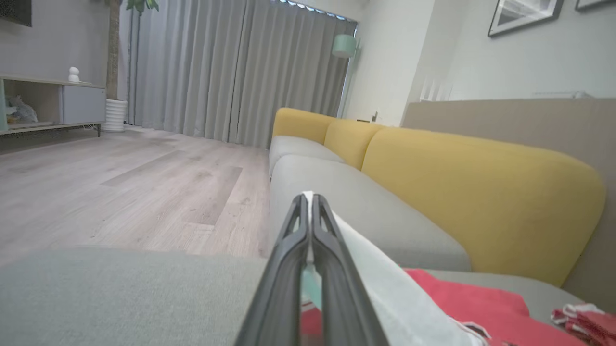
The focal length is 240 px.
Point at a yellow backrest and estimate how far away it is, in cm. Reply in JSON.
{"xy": [512, 196], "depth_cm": 65.6}
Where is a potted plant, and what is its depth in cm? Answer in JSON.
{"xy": [116, 105], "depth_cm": 244.8}
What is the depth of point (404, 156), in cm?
120.6
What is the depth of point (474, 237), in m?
0.739
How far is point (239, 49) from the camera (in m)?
3.138
